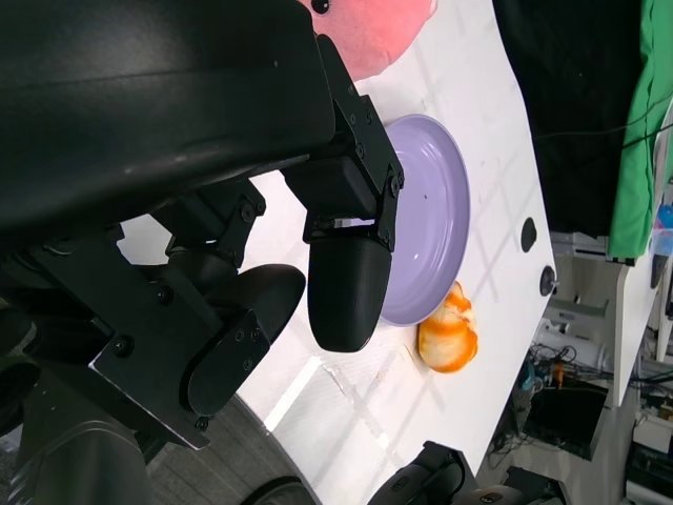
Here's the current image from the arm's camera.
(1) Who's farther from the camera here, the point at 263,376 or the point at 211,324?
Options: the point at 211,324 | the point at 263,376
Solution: the point at 263,376
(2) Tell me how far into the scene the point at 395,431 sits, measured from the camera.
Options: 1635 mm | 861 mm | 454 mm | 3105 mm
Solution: 454 mm
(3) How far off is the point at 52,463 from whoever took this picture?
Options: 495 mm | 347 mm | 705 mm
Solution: 347 mm
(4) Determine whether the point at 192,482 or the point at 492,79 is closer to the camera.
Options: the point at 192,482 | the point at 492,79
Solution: the point at 492,79
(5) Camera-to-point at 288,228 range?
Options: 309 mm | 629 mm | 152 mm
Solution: 309 mm
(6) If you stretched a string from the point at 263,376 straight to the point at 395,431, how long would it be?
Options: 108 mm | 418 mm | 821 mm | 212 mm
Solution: 212 mm
